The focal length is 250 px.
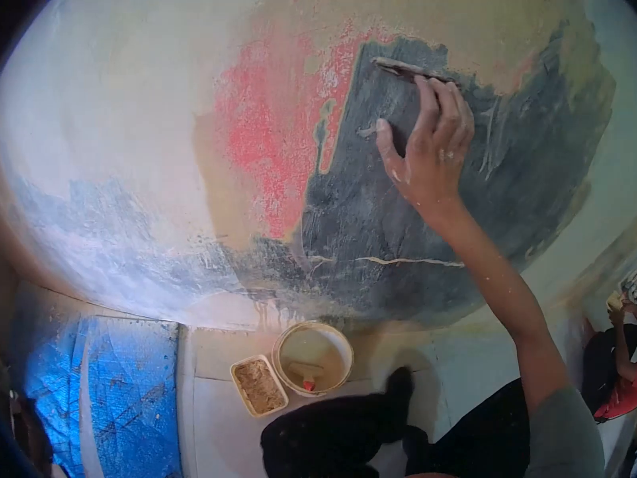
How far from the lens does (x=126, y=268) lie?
45.0cm

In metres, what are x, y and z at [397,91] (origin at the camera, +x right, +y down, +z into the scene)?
(0.082, -0.159, 0.219)

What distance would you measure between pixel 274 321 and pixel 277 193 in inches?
16.96

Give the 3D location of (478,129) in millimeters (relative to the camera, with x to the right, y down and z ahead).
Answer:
(199, -141, 240)

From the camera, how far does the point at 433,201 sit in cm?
25.9

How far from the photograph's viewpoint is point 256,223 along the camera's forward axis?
0.366m

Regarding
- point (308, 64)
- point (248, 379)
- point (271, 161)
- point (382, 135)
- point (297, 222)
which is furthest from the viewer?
point (248, 379)

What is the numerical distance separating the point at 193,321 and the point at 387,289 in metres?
0.591

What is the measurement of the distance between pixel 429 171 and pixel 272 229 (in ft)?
0.792

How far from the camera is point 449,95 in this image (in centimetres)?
18.5

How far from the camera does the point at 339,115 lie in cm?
24.3

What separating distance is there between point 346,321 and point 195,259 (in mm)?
436

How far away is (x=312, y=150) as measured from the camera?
27.8cm

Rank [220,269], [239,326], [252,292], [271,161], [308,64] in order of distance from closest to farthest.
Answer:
1. [308,64]
2. [271,161]
3. [220,269]
4. [252,292]
5. [239,326]

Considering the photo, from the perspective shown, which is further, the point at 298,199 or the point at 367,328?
the point at 367,328

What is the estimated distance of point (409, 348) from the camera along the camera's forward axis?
2.362ft

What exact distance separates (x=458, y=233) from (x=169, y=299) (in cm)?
66.8

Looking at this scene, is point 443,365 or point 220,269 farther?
point 443,365

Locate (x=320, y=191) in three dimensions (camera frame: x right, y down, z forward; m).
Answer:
(0.002, -0.064, 0.325)

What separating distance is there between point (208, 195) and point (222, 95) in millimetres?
147

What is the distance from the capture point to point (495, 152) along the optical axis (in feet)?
0.853

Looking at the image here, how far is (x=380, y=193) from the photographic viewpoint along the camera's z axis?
32.6 centimetres

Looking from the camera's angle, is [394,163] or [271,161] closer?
[394,163]
